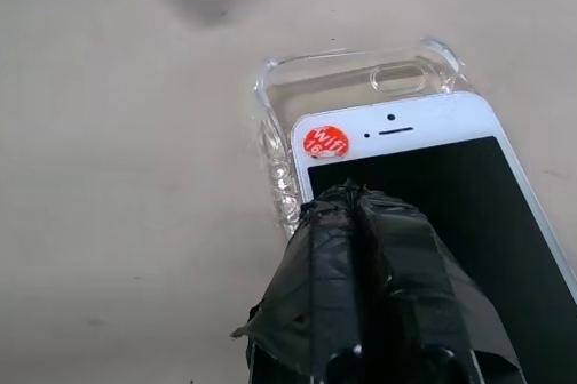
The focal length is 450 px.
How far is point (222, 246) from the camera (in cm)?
9.8
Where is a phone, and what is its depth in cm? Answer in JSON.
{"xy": [436, 151], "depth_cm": 10.8}
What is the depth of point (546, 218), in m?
0.10
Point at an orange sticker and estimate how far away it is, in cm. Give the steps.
Pixel: (326, 141)
Edges: (303, 141), (348, 141)
Size in the image = 348 - 303 = 45 px
Actual size ≈ 1.0 cm
Distance = focal length · actual size / size in the image = 450 · 1.0 / 45 = 10.0 cm
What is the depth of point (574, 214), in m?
0.10
